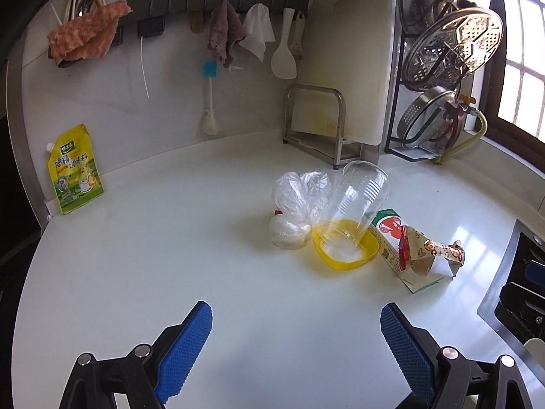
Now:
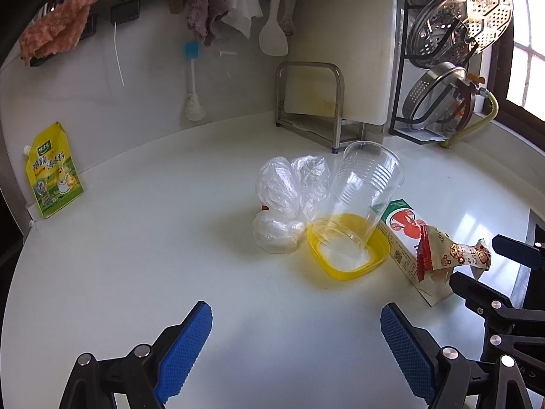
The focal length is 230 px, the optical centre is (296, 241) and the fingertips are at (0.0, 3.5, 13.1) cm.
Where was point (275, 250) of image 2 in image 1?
[286, 246]
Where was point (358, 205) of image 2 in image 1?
[353, 213]
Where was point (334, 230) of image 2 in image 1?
[334, 230]
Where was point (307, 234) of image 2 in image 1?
[313, 234]
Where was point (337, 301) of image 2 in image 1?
[335, 288]
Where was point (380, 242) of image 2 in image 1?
[371, 242]
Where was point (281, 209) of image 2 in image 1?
[293, 213]
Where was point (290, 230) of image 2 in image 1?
[299, 230]
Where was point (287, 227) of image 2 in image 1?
[297, 227]
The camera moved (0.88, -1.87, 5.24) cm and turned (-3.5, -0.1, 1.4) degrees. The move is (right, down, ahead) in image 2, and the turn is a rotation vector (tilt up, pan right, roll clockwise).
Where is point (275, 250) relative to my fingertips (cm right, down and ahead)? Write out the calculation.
Match in image 1: (286, 246)
Lens distortion: small
Without the rotation = (286, 246) rotated by (3.5, 0.1, -1.4) degrees = (286, 232)
Shift in y = 232 - 250 = -18 px
Pixels from centre = 232 - 241 = -9 px
Depth = (focal length × move down - pixels from centre × move ahead) / shift = (230 × (-1.87) - (-9) × 5.24) / (-18) = (-430.1 - (-47.16)) / (-18) = -382.94 / (-18) = 21.3 cm
Right of the camera = (x - centre x) × depth / focal length = (275 - 296) × 21.3 / 230 = -1.9 cm
Down from the camera = (y - centre y) × depth / focal length = (250 - 241) × 21.3 / 230 = 0.8 cm
From the fingertips = (right, down, depth) - fingertips = (-1.9, 0.8, 21.3) - (0.0, 3.5, 13.1) = (-1.9, -2.7, 8.2) cm
Between the fingers? no
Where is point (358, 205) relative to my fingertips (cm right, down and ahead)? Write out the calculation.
Match in image 1: (353, 213)
Lens distortion: small
Without the rotation = (353, 213) rotated by (3.5, 0.1, -1.4) degrees = (353, 197)
Shift in y = 197 - 205 = -8 px, too small to triangulate
Estimated depth ≈ 20.2 cm
Right of the camera ≈ 5.6 cm
Down from the camera ≈ -3.3 cm
From the fingertips = (right, down, depth) - fingertips = (5.6, -3.3, 20.2) - (0.0, 3.5, 13.1) = (5.6, -6.8, 7.1) cm
Between the fingers? no
